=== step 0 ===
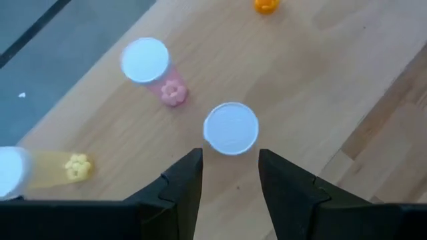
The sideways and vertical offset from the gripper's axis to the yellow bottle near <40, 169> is four inches left and zero inches down.
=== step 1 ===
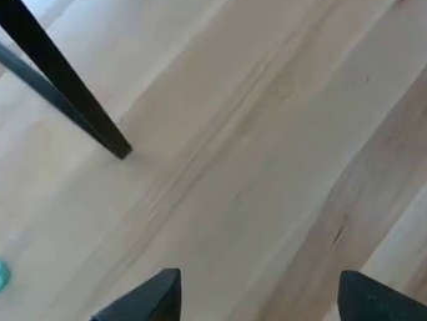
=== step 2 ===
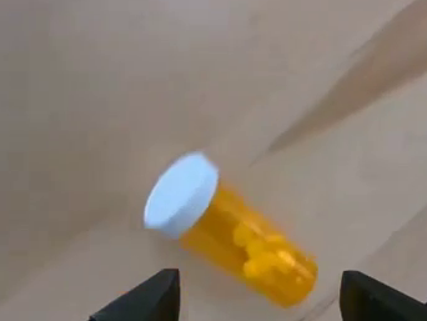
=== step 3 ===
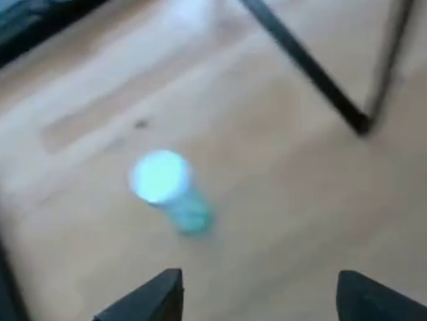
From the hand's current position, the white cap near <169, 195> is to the left.
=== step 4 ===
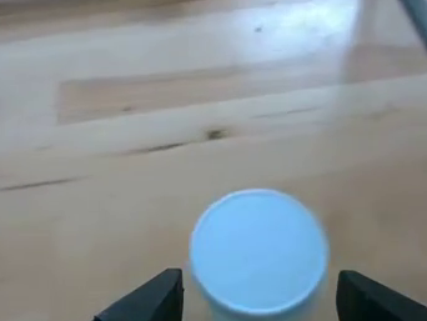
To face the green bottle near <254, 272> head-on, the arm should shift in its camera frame up.
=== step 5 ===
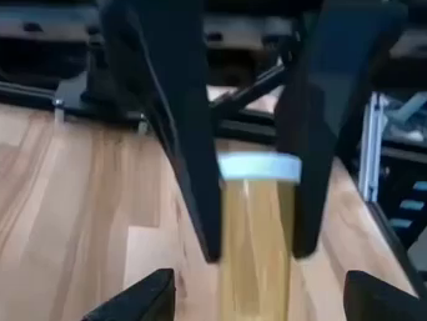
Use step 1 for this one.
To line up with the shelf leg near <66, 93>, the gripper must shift left.
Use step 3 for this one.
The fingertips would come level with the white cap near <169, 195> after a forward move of three inches.
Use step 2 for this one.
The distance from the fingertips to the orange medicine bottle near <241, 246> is one inch.
